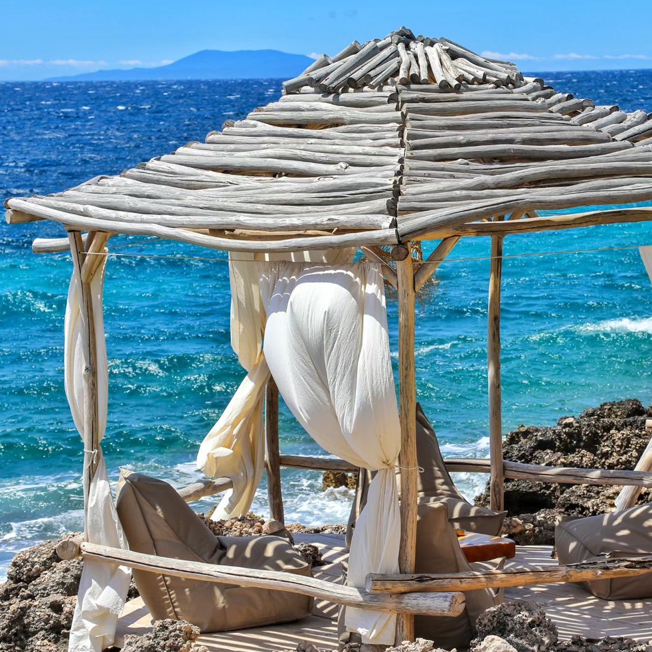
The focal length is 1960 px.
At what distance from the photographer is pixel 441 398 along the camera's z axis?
98.1ft

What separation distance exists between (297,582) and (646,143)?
3.35 metres

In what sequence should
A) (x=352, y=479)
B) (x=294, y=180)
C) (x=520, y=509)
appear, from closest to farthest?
(x=294, y=180), (x=520, y=509), (x=352, y=479)

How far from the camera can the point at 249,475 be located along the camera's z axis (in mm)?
13518

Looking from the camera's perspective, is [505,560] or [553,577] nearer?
[553,577]

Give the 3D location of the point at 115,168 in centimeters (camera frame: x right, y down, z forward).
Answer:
(-764, -572, 7093)

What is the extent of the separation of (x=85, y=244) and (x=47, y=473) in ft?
50.3

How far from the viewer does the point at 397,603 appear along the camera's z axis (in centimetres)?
890

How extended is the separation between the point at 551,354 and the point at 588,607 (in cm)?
2431

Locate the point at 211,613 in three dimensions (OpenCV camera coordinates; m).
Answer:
(-0.59, 1.49, 10.11)

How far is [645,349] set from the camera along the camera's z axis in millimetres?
34268

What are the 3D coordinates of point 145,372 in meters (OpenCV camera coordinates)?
(-3.08, 0.80, 33.27)

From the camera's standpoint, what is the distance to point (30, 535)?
19920 millimetres

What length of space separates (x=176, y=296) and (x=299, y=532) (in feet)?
96.8

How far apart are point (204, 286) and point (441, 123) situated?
3416 cm

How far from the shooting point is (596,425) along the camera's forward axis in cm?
1768

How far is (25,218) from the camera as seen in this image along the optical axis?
34.0 feet

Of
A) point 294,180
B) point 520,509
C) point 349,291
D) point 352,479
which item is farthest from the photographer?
point 352,479

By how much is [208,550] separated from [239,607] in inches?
16.8

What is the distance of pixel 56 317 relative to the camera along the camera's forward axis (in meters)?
39.6

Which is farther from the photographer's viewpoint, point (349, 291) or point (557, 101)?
point (557, 101)

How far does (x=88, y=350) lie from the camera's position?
10253mm
